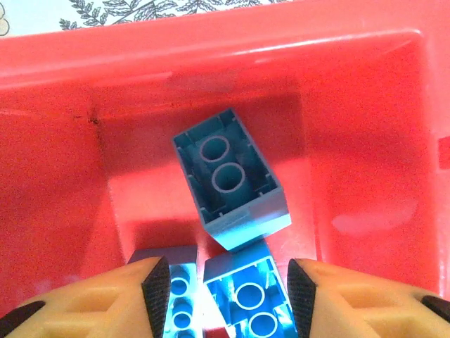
up/down move to align with the hollow-bottomed blue plastic brick @ (183, 317) (tool frame): Down by 0.043 metres.
left or right from the gripper to the hollow-bottomed blue plastic brick @ (183, 317): Left.
forward distance from the gripper tips along the approach axis to the hollow-bottomed blue plastic brick @ (183, 317): 0.013 metres.
